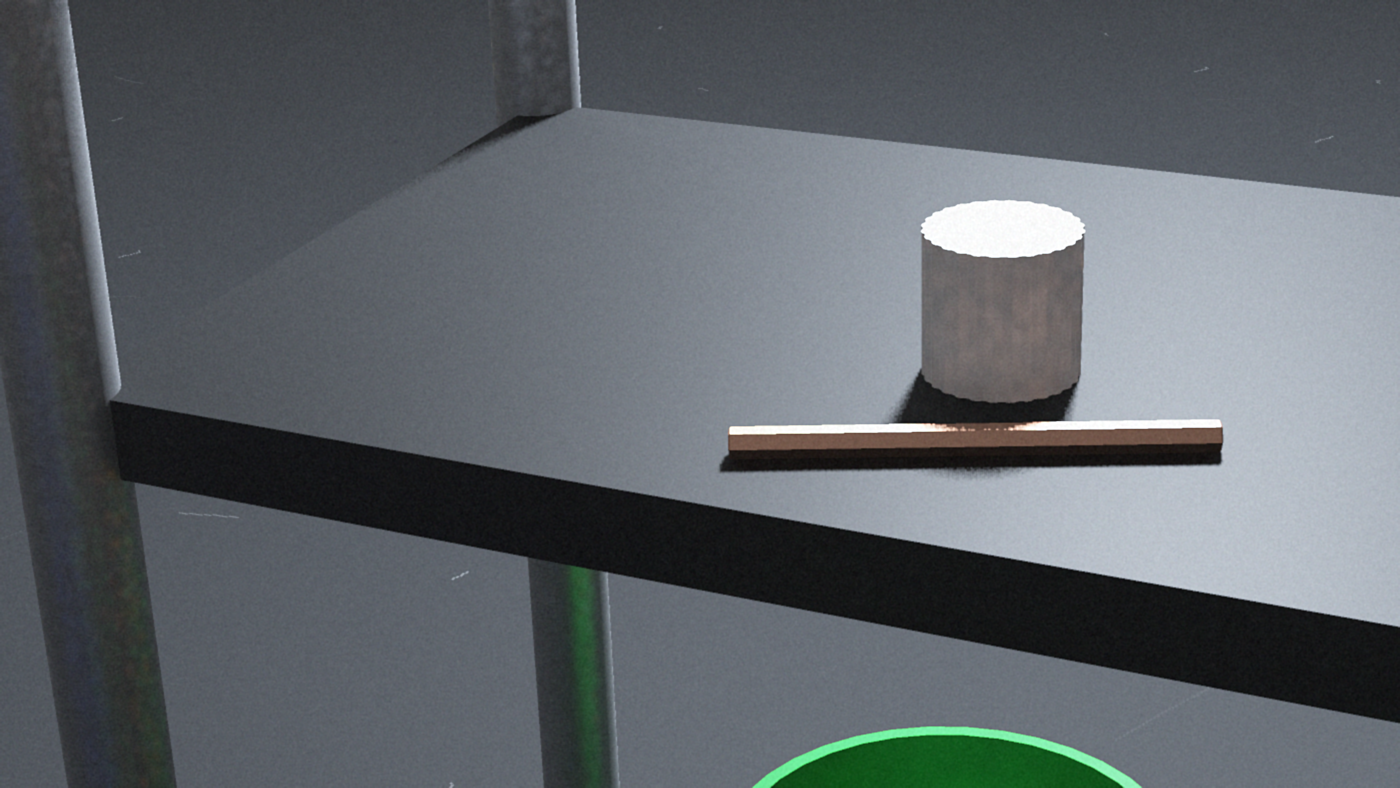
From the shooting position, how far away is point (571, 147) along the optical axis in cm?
53.8

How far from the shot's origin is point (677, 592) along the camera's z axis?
0.819 meters

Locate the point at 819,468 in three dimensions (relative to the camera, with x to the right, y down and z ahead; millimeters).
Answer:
(18, 11, 392)

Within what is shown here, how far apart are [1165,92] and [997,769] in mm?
784

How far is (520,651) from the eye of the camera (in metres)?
0.787

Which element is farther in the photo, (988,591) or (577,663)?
(577,663)

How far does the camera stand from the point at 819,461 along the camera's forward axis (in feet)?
1.292

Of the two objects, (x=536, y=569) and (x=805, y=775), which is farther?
(x=536, y=569)

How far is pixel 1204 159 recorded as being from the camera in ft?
3.888

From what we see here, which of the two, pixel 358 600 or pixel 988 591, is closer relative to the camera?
pixel 988 591

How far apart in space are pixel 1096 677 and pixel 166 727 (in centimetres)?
37.3

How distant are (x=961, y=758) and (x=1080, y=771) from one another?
2.7cm

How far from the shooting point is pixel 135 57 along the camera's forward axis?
140.3cm

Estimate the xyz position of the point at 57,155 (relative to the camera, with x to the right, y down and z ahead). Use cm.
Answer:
(-10.2, -3.8, 40.5)

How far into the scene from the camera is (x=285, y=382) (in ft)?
1.408

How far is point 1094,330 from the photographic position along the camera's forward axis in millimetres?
437

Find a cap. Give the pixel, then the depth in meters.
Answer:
[1002, 300], 0.404 meters

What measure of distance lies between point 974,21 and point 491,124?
0.981ft
